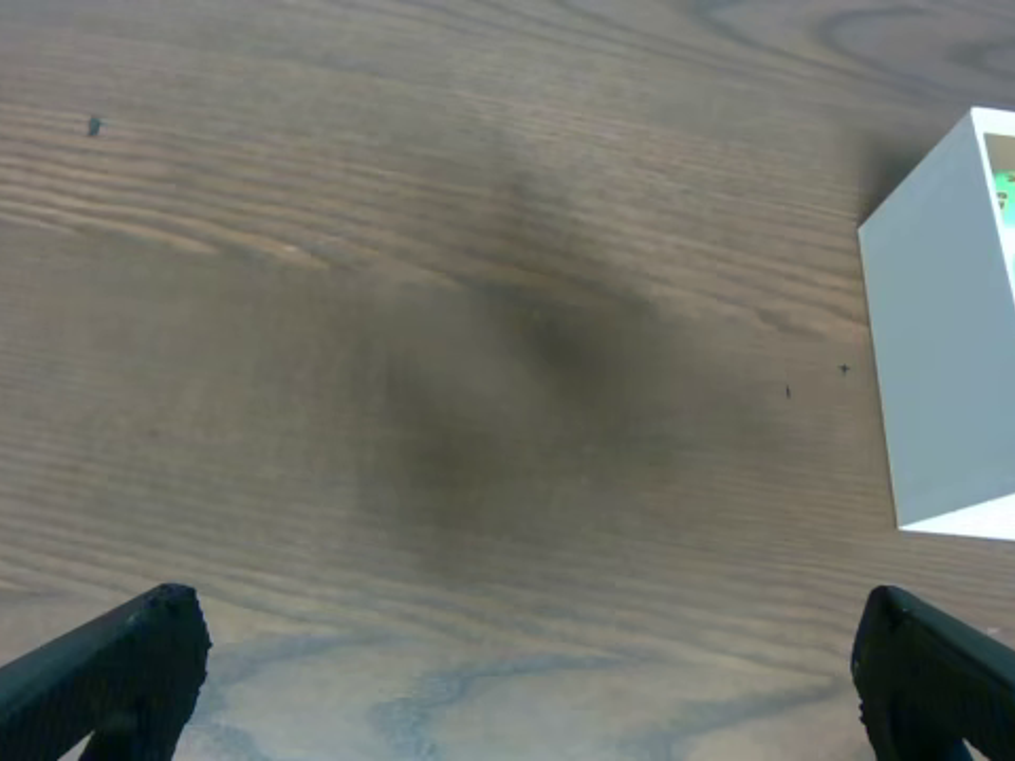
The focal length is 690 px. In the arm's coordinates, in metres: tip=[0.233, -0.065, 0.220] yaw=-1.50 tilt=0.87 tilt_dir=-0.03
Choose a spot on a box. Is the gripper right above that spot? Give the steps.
Box: at (982, 483)
Where the gripper would land: (453, 658)
Offset right in the picture ≈ 0.221 m
Offset up in the picture ≈ 0.070 m
Picture right, in the arm's axes = (cos(yaw), sin(yaw)) = (cos(-1.50), sin(-1.50)) = (0.071, -0.997)
Picture up, in the arm's axes = (-sin(yaw), cos(yaw)) = (0.997, 0.071)
Move = offset right × picture right + offset up × picture up = 0.221 × (0.071, -0.997) + 0.070 × (0.997, 0.071) = (0.085, -0.215) m
Goal = tip + move = (0.233, -0.065) + (0.085, -0.215) = (0.318, -0.280) m
Distance to move = √(0.085² + (-0.215)²) = 0.231 m
Lined up (within 0.02 m)? 0.231 ≥ 0.02, so no
